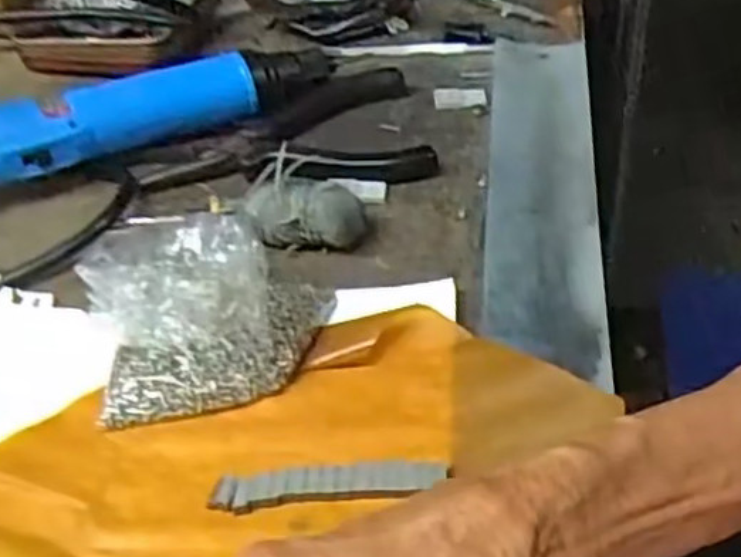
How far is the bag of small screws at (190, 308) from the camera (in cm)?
37.6
